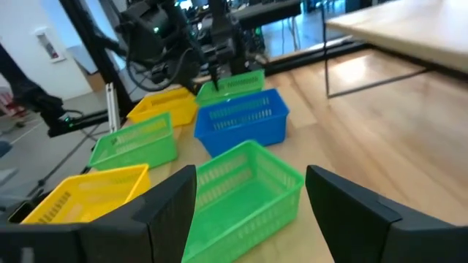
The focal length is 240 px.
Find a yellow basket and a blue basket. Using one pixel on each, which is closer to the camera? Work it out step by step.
Yellow basket: at (88, 194), depth ≈ 37.3 cm
Blue basket: at (260, 105), depth ≈ 44.8 cm
Depths: 37.3 < 44.8
Answer: yellow basket
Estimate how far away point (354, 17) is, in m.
0.37
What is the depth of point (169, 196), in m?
0.07
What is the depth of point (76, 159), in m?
2.34
